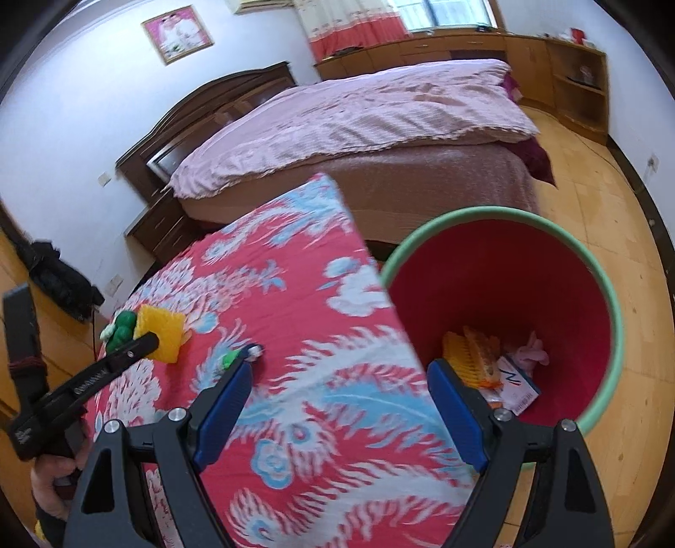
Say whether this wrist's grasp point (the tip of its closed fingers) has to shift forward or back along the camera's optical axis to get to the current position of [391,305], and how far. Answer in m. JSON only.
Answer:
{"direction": "forward", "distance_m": 0.061}

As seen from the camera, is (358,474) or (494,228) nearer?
(358,474)

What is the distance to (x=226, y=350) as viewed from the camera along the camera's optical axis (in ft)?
0.73

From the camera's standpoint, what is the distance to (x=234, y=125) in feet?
5.29

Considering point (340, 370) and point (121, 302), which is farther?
point (121, 302)

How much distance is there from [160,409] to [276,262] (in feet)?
0.70

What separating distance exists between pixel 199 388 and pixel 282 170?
781 mm

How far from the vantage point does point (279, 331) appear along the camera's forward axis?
214 millimetres

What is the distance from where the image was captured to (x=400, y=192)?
62.4 centimetres

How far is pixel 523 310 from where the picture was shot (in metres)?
0.30

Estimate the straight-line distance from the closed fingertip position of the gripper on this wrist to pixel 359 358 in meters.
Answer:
0.04

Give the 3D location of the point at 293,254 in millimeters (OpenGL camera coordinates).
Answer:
(-48, 41, -273)

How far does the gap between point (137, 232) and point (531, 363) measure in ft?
6.51

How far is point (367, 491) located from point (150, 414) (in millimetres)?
249

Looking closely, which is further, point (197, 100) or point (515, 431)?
point (197, 100)

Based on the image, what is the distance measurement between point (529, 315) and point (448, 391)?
305 millimetres

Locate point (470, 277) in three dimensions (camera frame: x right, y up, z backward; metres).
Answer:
(0.163, 0.019, -0.292)

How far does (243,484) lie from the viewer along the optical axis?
0.14 metres

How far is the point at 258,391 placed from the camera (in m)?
0.18

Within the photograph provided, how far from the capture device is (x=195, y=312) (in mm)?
283

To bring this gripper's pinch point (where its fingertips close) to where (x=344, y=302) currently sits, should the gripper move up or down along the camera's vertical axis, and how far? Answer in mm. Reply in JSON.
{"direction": "up", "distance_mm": 29}

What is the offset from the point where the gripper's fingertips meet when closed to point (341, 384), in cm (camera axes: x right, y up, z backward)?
(0.1, -2.4, -3.6)

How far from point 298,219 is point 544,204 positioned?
1.09 metres

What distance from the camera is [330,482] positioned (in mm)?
126

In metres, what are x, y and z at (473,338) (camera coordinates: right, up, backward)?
(0.205, -0.070, -0.352)

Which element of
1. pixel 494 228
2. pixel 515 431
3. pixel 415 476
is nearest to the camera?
pixel 515 431

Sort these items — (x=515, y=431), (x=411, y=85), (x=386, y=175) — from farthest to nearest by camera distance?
(x=411, y=85), (x=386, y=175), (x=515, y=431)
